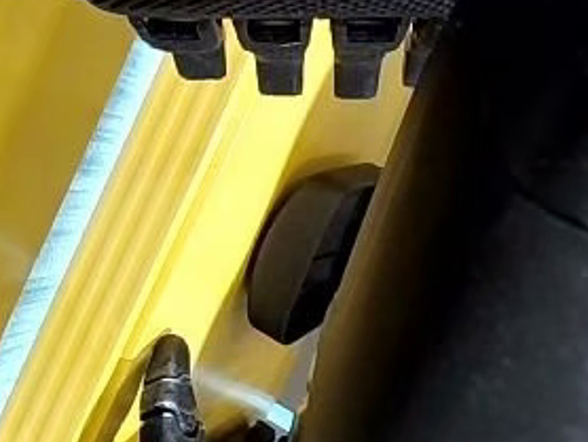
Input: Which has the larger distance to the camera, the point at column 525, row 311 or the point at column 233, row 309?
Output: point at column 233, row 309
Input: Which has the larger distance to the camera, the point at column 540, row 113 or the point at column 426, row 17?
Output: point at column 426, row 17
Input: Find the depth of the point at column 534, row 295. Report lengths in centimetres. Number only.
Output: 7.2
Input: depth of the point at column 409, row 271
Report lengths in centimetres. Number only.
Output: 7.9
Input: Between the point at column 409, row 271 and the point at column 540, row 113, how far is it? Report lengths in centimetres. Number only.
Output: 2.6
Input: Camera-to-point at column 498, row 341 range? Report lengths in centimetres. Number only.
Output: 7.7
Input: For the log: distance between the point at column 426, row 17 and the point at column 525, row 311? Report lengths in centimetres. Number only.
Output: 4.4
Input: Distance, the point at column 498, row 341 to the point at column 534, row 295? Report lengths in centimetres. Number only.
Output: 0.8
